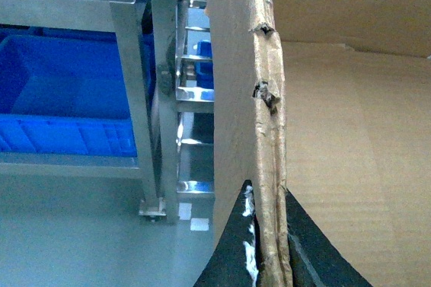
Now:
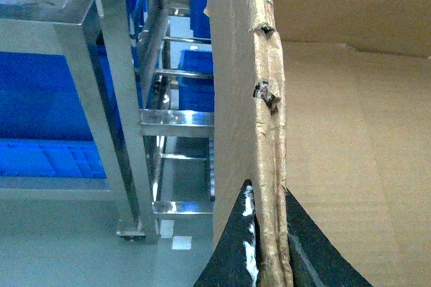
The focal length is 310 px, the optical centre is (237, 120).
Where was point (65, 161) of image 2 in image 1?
[99, 138]
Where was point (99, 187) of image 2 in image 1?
[127, 165]
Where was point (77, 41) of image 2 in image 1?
[128, 19]
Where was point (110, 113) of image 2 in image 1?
[148, 90]
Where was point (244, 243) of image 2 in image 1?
on the gripper
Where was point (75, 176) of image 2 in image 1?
[106, 155]
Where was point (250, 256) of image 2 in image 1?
on the gripper
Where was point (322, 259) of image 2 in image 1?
on the gripper
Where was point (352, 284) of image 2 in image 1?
on the gripper
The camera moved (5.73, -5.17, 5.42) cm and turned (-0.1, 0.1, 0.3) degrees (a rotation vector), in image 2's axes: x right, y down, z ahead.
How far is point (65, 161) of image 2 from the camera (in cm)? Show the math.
Same point in image 1: (99, 138)
Lens distortion: small
With the camera's turn undone = (99, 138) rotated by (0.1, -0.1, -0.3) degrees = (98, 138)
Disparity in x = 98 − 65 = 33 px
Pixels from centre = 98 − 237 = -139 px
Depth = (focal length × move right − pixels from centre × move ahead) / disparity = (310 × 5.73 − (-139) × 5.42) / 33 = (1776.3 − (-753.38)) / 33 = 2529.68 / 33 = 76.7 cm
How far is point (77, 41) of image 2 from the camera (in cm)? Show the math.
Same point in image 1: (128, 19)
Lens distortion: small
With the camera's turn undone = (128, 19) rotated by (0.1, -0.1, -0.3) degrees = (127, 19)
Disparity in x = 127 − 77 = 50 px
Pixels from centre = 127 − 237 = -110 px
Depth = (focal length × move right − pixels from centre × move ahead) / disparity = (310 × 5.73 − (-110) × 5.42) / 50 = (1776.3 − (-596.2)) / 50 = 2372.5 / 50 = 47.5 cm
